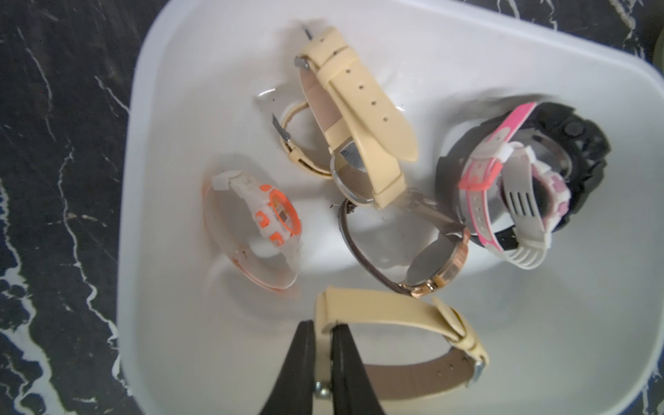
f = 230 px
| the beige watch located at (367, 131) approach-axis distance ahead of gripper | 27 millimetres |
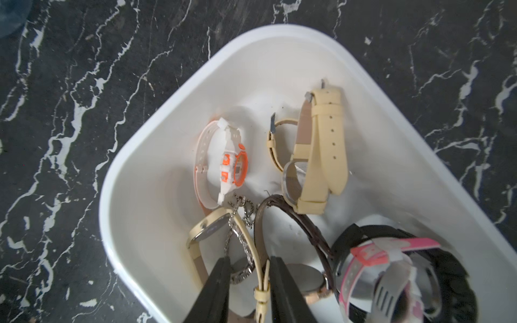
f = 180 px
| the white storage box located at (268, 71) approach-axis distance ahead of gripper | 81 millimetres |
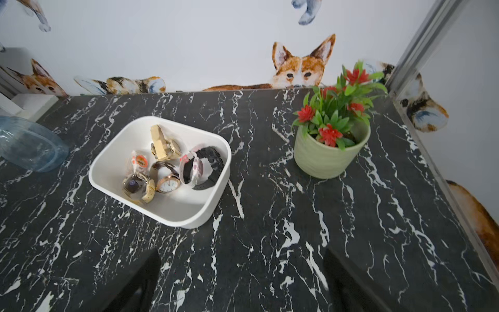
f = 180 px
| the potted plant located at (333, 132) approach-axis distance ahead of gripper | 179 millimetres |
